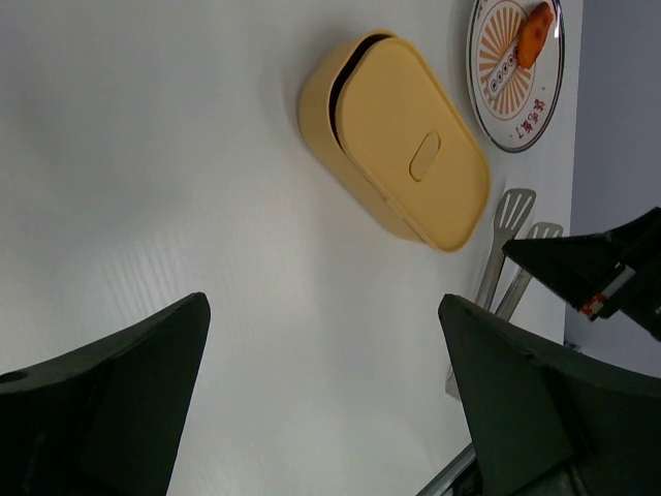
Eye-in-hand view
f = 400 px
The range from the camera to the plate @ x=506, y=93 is 18.1 in.
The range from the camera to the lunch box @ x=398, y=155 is 12.2 in.
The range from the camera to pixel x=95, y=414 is 3.0 in.
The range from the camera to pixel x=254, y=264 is 12.0 in.
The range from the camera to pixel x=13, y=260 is 8.4 in.
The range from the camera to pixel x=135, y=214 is 9.7 in.
